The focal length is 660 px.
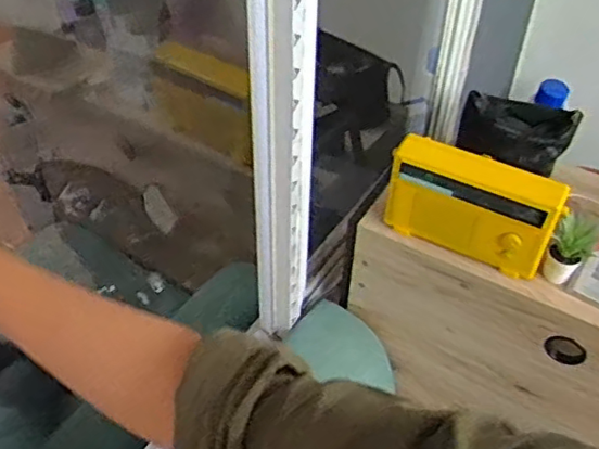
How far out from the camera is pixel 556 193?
106.2cm

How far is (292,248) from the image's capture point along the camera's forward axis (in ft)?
4.037

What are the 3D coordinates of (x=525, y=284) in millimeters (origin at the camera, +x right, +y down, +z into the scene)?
(388, 103, 1149)

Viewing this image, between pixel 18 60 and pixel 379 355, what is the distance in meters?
1.119

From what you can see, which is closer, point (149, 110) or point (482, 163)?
point (482, 163)

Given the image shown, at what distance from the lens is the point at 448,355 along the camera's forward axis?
1364 millimetres

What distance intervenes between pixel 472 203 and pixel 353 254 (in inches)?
12.12

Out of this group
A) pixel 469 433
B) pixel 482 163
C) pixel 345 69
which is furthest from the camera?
pixel 345 69

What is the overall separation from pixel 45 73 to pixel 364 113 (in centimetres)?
84.0

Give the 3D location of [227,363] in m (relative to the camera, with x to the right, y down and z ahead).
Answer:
(-0.041, 0.079, 0.374)

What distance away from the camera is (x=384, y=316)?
1.392 m

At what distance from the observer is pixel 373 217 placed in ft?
4.046

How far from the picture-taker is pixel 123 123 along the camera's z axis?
5.226 ft

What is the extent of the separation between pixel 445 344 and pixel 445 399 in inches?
7.15

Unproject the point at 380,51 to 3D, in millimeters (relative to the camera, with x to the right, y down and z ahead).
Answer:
(265, -567, 2179)

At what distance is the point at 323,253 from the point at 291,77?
572 millimetres

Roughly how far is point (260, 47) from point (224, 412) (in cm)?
68.6

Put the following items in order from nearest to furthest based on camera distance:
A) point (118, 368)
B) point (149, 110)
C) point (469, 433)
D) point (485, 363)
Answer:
point (469, 433) → point (118, 368) → point (485, 363) → point (149, 110)

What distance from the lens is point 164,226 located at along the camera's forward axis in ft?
4.552

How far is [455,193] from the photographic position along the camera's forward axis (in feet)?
3.642

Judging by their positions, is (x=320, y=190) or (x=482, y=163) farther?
(x=320, y=190)

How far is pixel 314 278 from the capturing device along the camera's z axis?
1494 millimetres

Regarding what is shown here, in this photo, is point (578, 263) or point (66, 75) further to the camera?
point (66, 75)
